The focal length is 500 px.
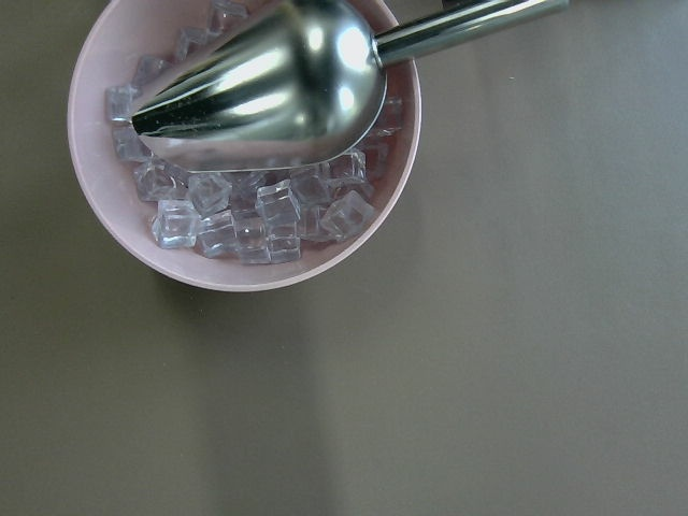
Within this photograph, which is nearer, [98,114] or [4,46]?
[98,114]

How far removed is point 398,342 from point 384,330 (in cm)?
1.4

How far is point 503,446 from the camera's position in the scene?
36.5cm

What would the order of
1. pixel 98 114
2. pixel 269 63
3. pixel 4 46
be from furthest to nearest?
pixel 4 46 > pixel 98 114 > pixel 269 63

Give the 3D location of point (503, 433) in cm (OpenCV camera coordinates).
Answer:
(11.6, 13.0, 36.5)

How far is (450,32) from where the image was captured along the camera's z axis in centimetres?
26.3

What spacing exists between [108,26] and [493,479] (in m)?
0.398

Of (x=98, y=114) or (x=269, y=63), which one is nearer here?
(x=269, y=63)

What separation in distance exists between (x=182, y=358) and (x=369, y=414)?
0.482 feet

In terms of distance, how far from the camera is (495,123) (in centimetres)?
37.3

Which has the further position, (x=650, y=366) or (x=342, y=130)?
(x=650, y=366)

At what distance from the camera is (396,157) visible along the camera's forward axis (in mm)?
316

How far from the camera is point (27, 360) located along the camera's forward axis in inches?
14.99

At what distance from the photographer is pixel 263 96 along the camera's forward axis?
278mm

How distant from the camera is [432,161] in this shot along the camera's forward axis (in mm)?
374

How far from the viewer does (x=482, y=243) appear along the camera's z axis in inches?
14.58

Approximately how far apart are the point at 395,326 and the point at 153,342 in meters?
0.184

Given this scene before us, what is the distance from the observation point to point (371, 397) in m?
0.370

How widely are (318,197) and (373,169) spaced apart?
0.044 m

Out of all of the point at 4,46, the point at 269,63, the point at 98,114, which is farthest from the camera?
the point at 4,46

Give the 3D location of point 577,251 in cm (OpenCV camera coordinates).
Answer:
(17.2, -0.4, 36.7)

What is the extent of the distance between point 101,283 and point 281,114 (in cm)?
20.7

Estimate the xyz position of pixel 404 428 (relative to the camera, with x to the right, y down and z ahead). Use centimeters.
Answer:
(4.4, 12.7, 36.8)
